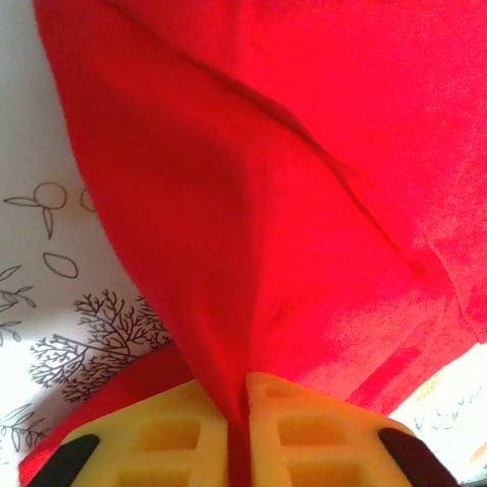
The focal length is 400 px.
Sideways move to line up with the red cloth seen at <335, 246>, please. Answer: 1.2 inches right
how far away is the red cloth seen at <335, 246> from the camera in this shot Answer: 4.7 inches
